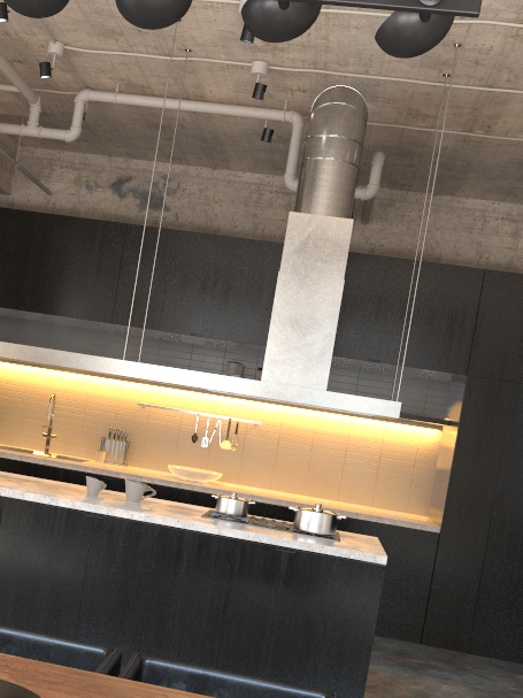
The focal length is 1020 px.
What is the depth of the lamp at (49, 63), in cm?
665.2
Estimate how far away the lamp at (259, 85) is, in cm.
640.8
